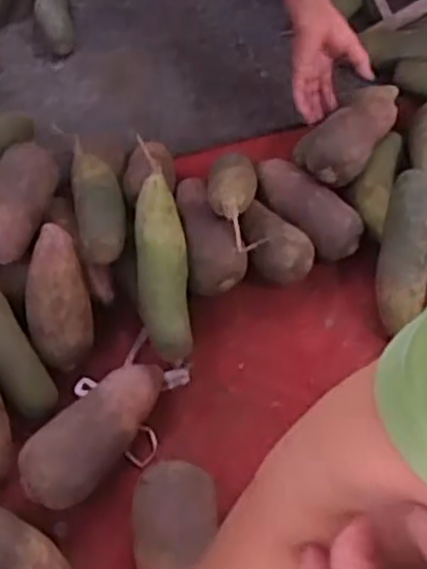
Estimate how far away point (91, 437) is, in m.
0.715
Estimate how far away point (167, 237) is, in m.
0.789
